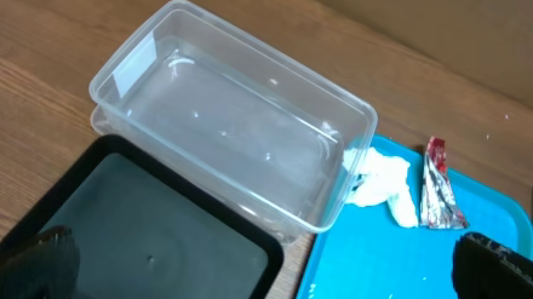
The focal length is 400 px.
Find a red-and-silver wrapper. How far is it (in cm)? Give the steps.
Position in the image: (442, 216)
Edges: (444, 141), (444, 228)
Span in the image = 228 - 141 = 87 px
True span ≈ 12.4 cm
Distance from the camera = focal length * true span / span in the image = 400 * 12.4 / 87 = 57.0 cm
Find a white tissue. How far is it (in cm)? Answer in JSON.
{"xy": [380, 168], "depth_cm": 55.7}
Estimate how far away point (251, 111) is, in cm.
57.9
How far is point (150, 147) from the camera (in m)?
0.468
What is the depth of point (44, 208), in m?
0.453
